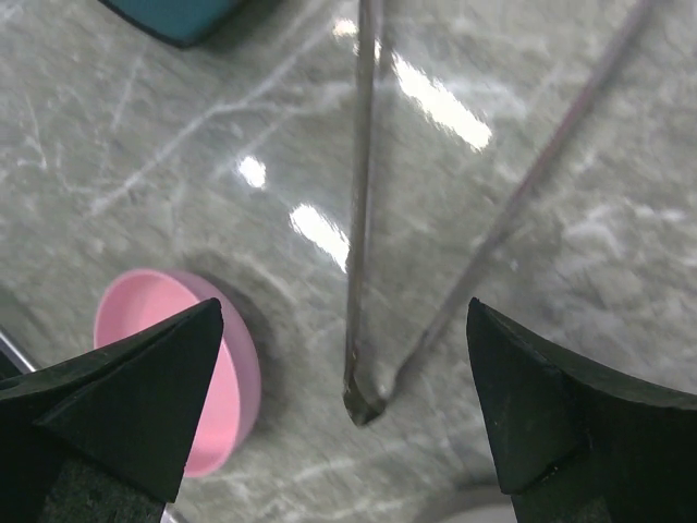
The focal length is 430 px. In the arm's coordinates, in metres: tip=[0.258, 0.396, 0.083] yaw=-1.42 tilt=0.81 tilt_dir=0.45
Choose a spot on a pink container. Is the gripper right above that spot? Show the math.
Pink container: pixel (144, 296)
Where the gripper would land: (388, 281)
Offset right in the image ≈ -0.140 m
Offset up in the image ≈ -0.013 m
Image right, in the arm's axes = (cos(yaw), sin(yaw)) = (cos(-1.42), sin(-1.42)) = (0.150, -0.989)
Image up, in the arm's axes = (-sin(yaw), cos(yaw)) = (0.989, 0.150)
Move = offset right · image right + offset up · image up = -0.140 · (0.150, -0.989) + (-0.013) · (0.989, 0.150) = (-0.034, 0.137) m
Goal = tip + move = (0.258, 0.396) + (-0.034, 0.137) = (0.224, 0.533) m
Length of the move = √((-0.034)² + 0.137²) = 0.141 m
Lined up (within 0.02 m)? 0.141 ≥ 0.02, so no
